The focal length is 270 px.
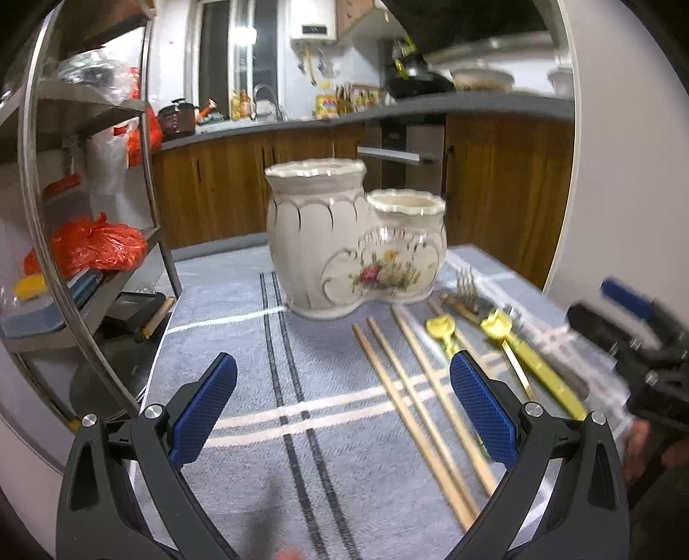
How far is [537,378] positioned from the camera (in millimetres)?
163

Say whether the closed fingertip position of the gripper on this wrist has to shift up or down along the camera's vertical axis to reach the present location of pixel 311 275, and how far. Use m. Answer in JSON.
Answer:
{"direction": "up", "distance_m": 0.040}

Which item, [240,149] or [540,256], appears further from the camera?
[240,149]

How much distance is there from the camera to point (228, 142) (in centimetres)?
129.4

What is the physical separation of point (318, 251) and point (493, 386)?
154 mm

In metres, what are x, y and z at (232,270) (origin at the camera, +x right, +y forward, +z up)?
(-0.620, 1.419, 0.069)

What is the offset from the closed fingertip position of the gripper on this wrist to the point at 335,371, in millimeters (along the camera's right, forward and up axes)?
(-4, 61, -32)

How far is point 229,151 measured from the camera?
1.33m

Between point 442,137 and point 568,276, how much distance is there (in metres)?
0.51

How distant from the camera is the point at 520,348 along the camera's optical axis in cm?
17.8

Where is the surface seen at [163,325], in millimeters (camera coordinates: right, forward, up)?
(-595, 735, -141)

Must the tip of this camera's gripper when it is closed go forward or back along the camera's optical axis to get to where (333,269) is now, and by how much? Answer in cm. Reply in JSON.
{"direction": "forward", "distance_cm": 7.9}

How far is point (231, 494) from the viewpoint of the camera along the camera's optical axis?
104 mm

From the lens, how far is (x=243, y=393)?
6.69 inches

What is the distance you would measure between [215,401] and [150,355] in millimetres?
665

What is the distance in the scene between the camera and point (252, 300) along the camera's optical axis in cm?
27.3

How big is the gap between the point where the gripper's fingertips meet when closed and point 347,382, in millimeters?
64

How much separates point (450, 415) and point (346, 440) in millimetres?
70

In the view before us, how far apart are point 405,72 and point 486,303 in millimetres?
1065

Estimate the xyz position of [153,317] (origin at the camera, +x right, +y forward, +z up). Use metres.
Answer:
(-0.611, 0.698, -0.113)

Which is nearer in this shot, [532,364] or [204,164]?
[532,364]

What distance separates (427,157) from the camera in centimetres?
69.3

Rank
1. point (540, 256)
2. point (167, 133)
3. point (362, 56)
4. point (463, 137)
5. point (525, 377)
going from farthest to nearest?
point (362, 56) > point (167, 133) > point (463, 137) > point (540, 256) > point (525, 377)

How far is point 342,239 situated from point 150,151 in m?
0.82

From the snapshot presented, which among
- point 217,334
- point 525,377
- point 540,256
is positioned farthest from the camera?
point 540,256

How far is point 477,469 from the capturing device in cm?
11.2

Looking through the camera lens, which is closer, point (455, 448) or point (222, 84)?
point (455, 448)
